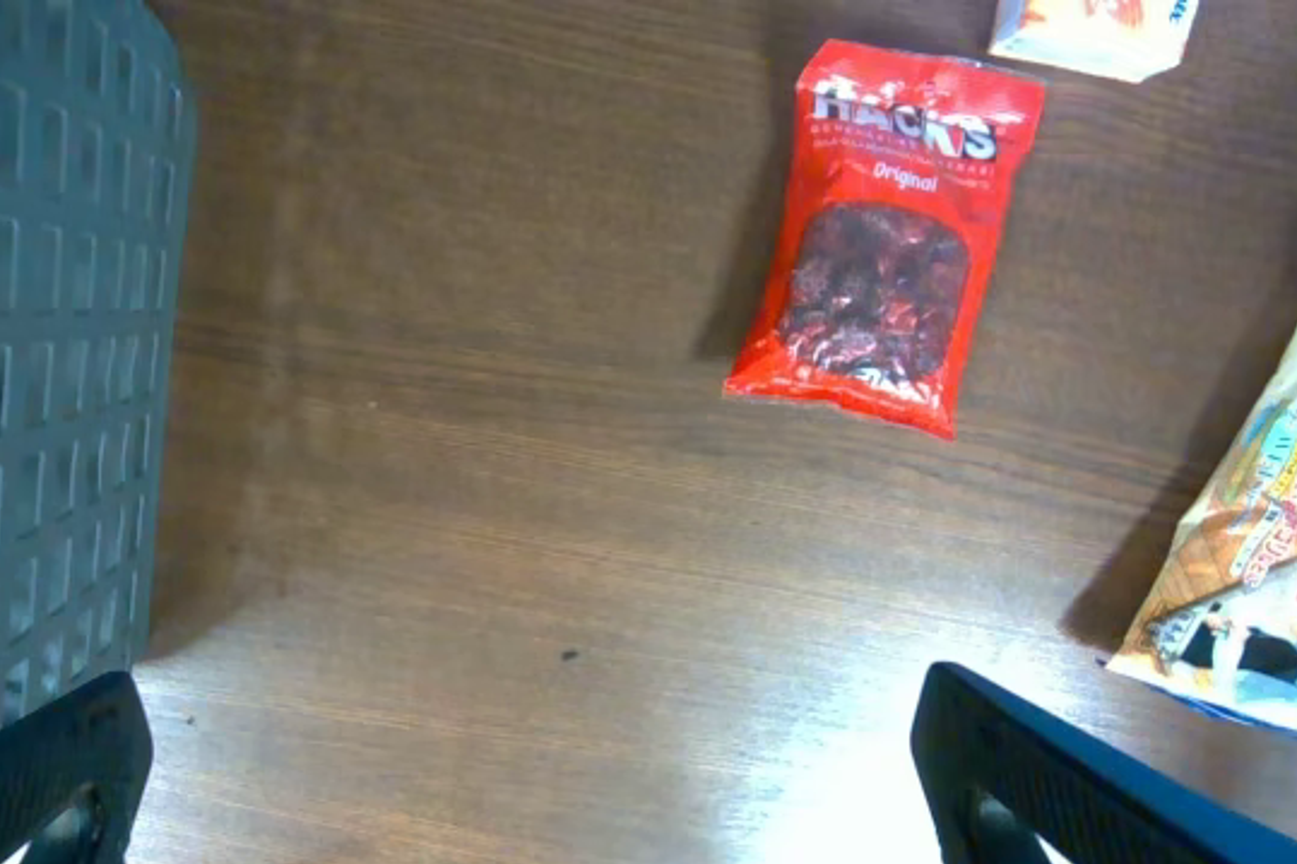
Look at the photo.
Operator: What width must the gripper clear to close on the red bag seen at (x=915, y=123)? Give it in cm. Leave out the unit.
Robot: 9.6
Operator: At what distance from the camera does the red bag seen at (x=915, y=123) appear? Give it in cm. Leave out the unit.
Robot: 34.6
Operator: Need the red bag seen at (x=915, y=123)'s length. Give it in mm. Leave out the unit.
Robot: 158
